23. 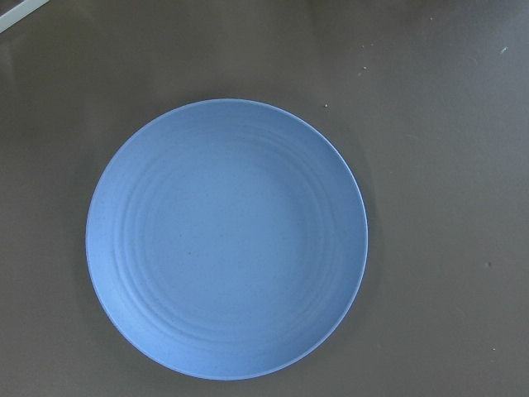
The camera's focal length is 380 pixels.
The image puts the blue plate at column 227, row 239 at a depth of thirty-three centimetres.
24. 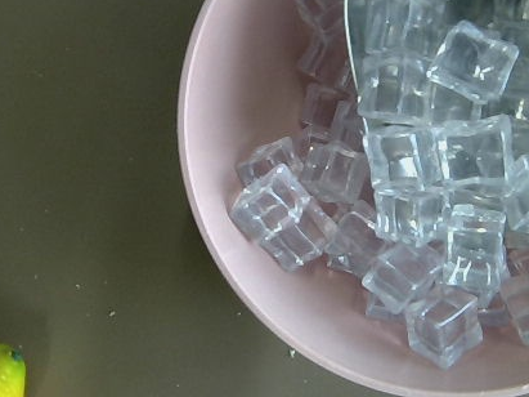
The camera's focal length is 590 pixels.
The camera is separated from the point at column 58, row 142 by thirty-three centimetres.
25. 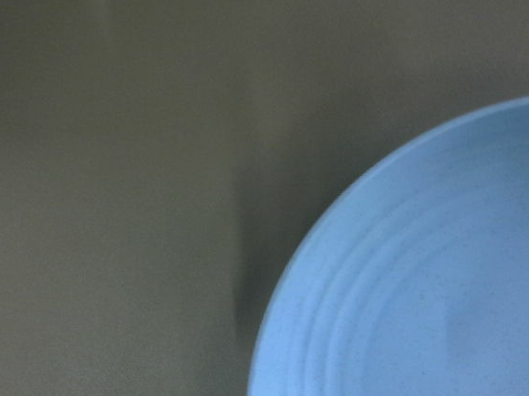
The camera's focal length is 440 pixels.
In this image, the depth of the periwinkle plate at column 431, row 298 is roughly eighteen centimetres.
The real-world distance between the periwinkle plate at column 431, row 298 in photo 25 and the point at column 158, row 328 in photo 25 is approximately eleven centimetres.
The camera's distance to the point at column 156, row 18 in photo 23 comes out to thirty-three centimetres.
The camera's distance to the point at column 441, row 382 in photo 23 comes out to thirty-five centimetres.
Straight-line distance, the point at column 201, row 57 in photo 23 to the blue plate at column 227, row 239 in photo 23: sixteen centimetres.
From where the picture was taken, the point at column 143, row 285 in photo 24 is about thirty-three centimetres away.
